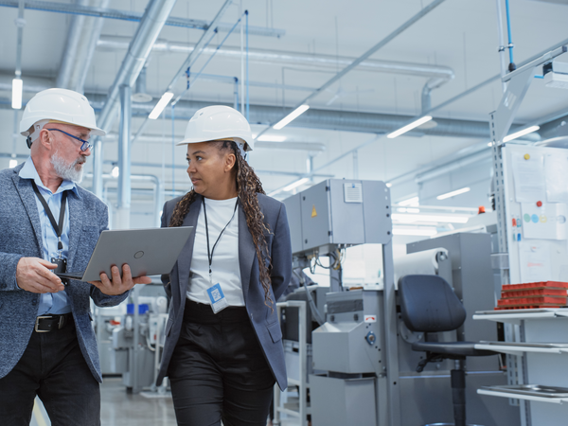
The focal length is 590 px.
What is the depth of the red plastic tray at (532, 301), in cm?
296.3
